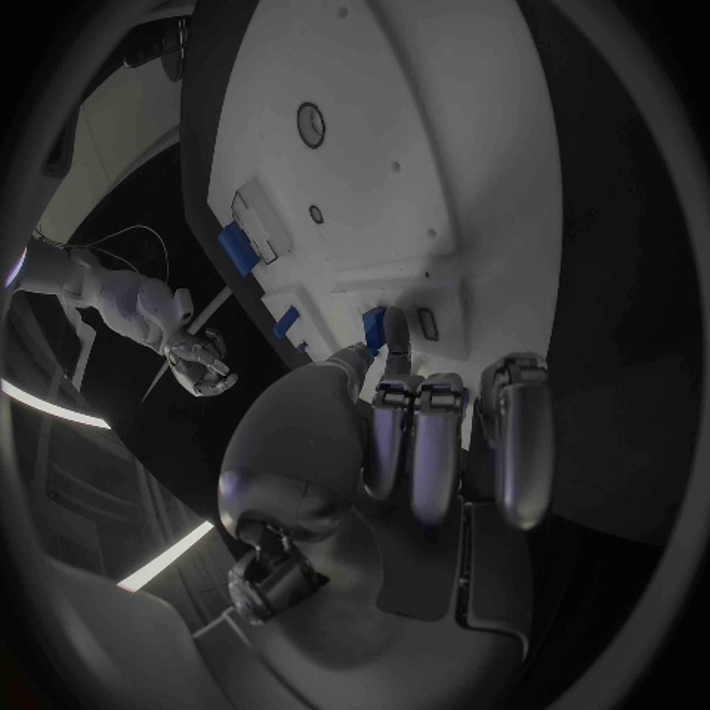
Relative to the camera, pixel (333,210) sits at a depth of 0.12m.
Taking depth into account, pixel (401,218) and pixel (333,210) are 0.05m apart.
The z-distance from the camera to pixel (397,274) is 0.13m.
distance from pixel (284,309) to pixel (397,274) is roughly 0.20m
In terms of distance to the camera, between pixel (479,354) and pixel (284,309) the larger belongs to pixel (284,309).
